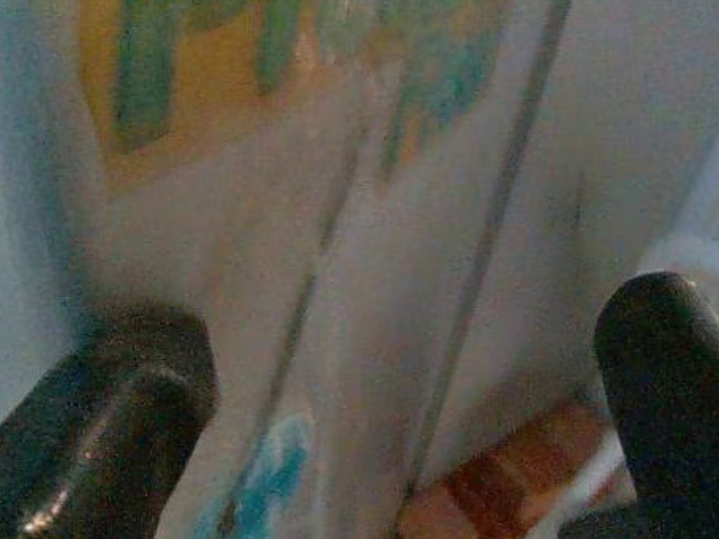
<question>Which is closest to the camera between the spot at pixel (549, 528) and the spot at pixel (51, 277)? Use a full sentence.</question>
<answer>In the depth comparison of the spot at pixel (549, 528) and the spot at pixel (51, 277), the closer one is the spot at pixel (51, 277).</answer>
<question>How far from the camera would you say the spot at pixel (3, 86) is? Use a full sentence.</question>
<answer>Judging by eye, the spot at pixel (3, 86) is 7.5 centimeters from the camera.</answer>
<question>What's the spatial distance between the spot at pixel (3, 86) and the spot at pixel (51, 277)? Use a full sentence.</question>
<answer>The spot at pixel (51, 277) lies at a distance from the spot at pixel (3, 86) of about 2.6 centimeters.</answer>
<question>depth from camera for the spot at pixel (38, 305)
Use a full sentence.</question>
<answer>The spot at pixel (38, 305) is at a depth of 8.8 centimeters.</answer>
